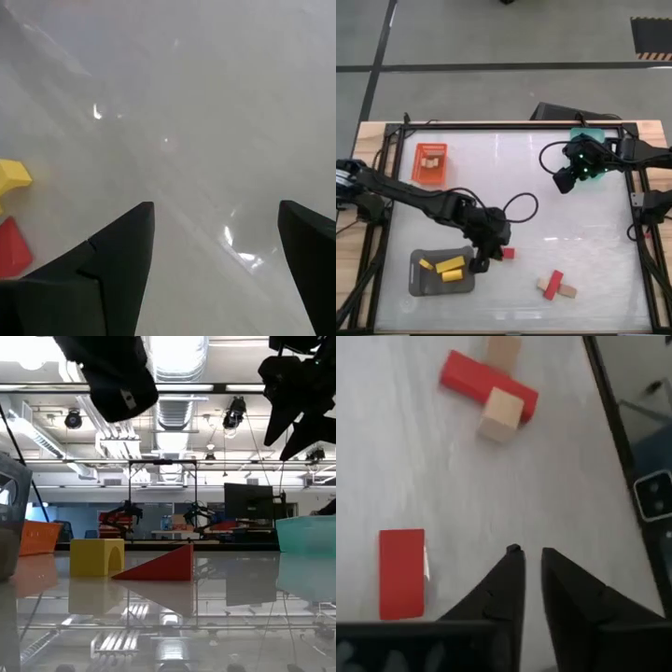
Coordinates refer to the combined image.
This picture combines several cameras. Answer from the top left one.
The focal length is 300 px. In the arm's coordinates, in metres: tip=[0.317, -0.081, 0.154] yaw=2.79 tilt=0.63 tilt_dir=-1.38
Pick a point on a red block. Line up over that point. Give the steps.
Red block: pixel (10, 248)
Going straight down, the gripper lands at: (275, 216)
Offset right in the image ≈ -0.274 m
Offset up in the image ≈ -0.033 m
Image right, in the arm's axes = (cos(yaw), sin(yaw)) = (cos(2.79), sin(2.79)) = (-0.939, 0.344)
Image up, in the arm's axes = (-sin(yaw), cos(yaw)) = (-0.344, -0.939)
Move = offset right · image right + offset up · image up = -0.274 · (-0.939, 0.344) + (-0.033) · (-0.344, -0.939) = (0.269, -0.063) m
Goal = tip + move = (0.317, -0.081) + (0.269, -0.063) = (0.586, -0.144) m
Length of the move = √(0.269² + (-0.063)²) = 0.276 m
Lined up before the move (within 0.02 m)? 0.276 ≥ 0.02, so no
